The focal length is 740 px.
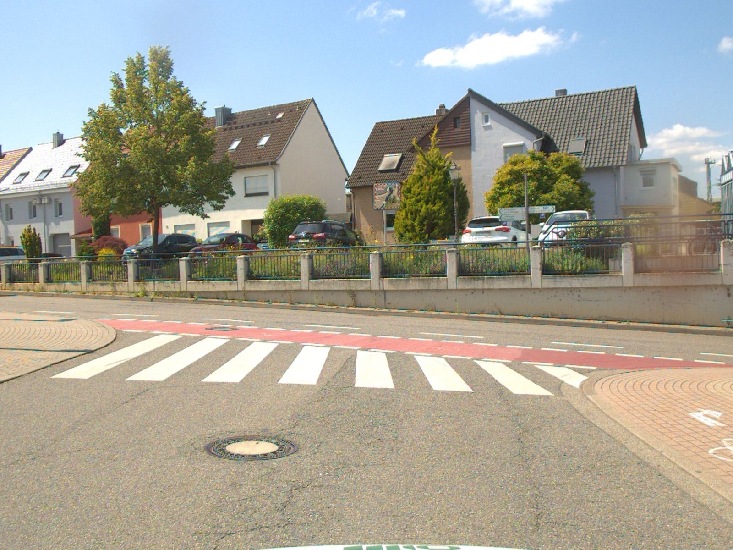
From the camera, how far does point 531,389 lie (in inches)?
366

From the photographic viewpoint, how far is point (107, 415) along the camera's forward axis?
742 cm

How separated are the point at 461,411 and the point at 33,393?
492 cm

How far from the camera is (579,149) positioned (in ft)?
135

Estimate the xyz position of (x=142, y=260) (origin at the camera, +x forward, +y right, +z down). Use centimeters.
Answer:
(2813, -854, -54)

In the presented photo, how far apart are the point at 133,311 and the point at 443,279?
946 cm

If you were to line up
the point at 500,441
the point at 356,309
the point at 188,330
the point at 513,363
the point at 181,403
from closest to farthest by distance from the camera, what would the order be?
the point at 500,441, the point at 181,403, the point at 513,363, the point at 188,330, the point at 356,309

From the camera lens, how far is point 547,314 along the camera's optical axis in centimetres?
2191

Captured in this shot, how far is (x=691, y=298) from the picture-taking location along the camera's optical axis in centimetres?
2059

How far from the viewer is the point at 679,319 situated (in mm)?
20702

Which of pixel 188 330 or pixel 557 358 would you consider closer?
pixel 557 358

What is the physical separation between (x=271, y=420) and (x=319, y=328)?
33.6 feet

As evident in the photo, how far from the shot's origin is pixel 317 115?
183ft

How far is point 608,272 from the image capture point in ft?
70.9

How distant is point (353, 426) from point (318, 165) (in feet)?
163

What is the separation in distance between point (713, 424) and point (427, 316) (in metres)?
15.7

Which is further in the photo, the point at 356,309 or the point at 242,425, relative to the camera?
the point at 356,309

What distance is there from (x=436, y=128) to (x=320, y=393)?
36989 mm

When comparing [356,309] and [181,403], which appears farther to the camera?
[356,309]

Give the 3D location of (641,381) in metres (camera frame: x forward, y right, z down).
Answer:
(10.33, 3.82, 1.41)

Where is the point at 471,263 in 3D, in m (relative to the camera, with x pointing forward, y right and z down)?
(22.96, 3.26, -0.33)

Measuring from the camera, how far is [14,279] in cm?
3193

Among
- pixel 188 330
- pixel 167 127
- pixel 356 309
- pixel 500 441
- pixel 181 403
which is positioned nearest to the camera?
pixel 500 441
